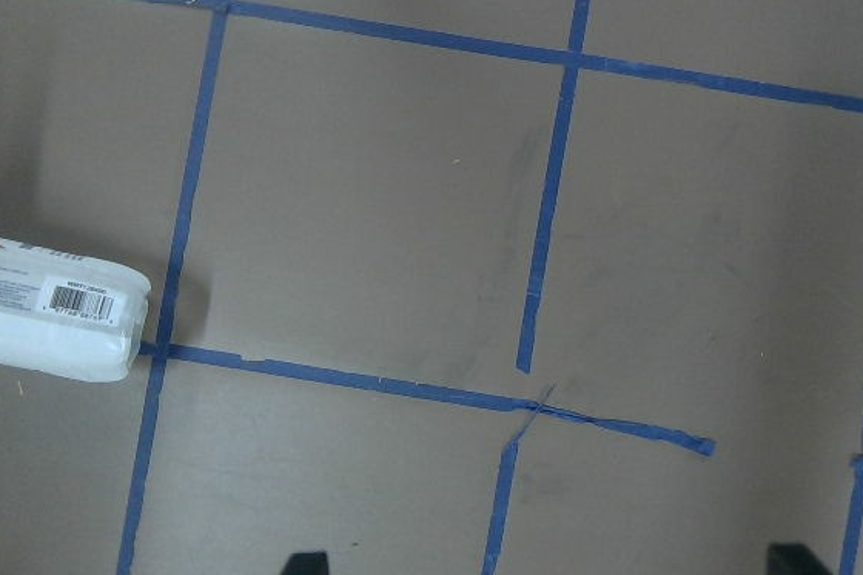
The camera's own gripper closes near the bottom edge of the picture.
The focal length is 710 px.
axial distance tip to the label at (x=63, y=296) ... 0.266 meters
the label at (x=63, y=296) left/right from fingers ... left 0.265 meters
